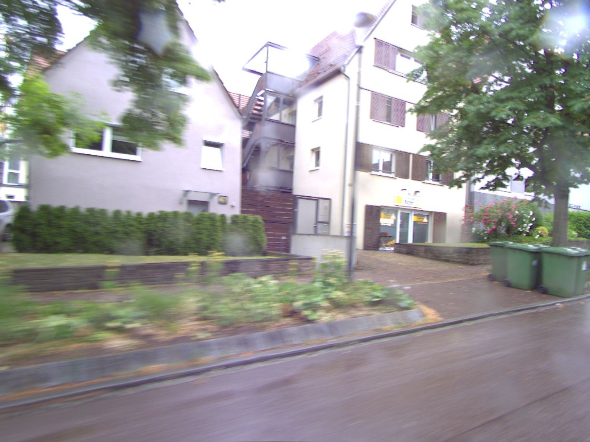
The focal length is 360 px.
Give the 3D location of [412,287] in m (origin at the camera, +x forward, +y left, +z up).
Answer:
(8.35, -2.65, -1.45)

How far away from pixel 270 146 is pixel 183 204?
37.5ft

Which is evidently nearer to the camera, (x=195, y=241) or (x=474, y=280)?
(x=474, y=280)

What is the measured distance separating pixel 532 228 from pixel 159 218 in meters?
18.6

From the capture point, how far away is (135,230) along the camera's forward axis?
1127 centimetres

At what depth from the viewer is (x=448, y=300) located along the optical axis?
7.27 meters

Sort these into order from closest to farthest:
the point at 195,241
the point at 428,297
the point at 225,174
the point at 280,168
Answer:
the point at 428,297 → the point at 195,241 → the point at 225,174 → the point at 280,168

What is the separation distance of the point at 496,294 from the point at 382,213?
11.5 m

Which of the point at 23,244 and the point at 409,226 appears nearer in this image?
the point at 23,244

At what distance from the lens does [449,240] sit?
704 inches

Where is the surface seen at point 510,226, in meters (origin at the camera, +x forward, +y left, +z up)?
(20.00, -11.44, -0.29)

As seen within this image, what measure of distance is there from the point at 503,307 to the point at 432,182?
1482cm

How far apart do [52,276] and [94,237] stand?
14.2 ft

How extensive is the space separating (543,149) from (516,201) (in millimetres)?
9032

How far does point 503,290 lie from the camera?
8.56 metres

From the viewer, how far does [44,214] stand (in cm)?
1017

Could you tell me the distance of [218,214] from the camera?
1175 centimetres

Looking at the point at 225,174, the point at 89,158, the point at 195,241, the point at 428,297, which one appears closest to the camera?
the point at 428,297

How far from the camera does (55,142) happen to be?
9.88 metres

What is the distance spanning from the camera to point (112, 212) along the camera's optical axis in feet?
36.4

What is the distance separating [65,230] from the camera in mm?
10340

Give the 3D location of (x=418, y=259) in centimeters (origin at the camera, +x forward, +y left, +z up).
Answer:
(1406, -469, -140)
